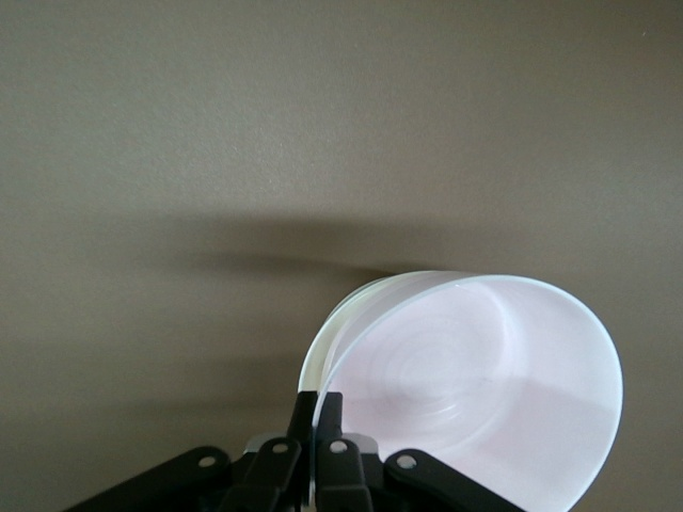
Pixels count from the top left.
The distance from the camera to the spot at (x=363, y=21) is 210mm.
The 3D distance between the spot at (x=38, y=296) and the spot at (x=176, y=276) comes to 68mm.
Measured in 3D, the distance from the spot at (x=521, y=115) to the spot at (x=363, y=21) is 101mm.
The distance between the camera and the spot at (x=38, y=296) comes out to 209mm.
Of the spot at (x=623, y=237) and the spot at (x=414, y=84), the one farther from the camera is the spot at (x=623, y=237).
